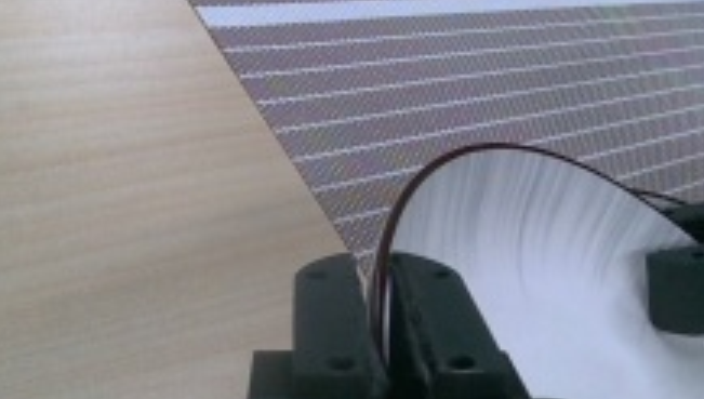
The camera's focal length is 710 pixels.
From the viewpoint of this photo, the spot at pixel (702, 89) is 37.6 cm away.
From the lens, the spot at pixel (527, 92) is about 30.7 cm away.
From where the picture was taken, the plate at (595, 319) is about 19.4 cm away.
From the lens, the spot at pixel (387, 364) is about 9.3 cm away.
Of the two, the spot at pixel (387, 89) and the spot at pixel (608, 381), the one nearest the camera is the spot at pixel (608, 381).
